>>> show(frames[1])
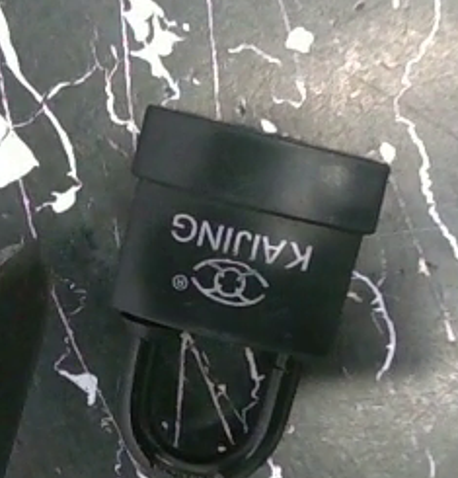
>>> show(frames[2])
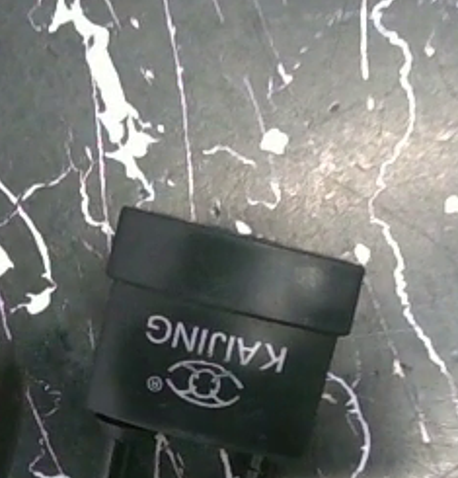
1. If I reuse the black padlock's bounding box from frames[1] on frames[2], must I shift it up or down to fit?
down
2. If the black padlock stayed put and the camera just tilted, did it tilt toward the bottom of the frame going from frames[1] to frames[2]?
no
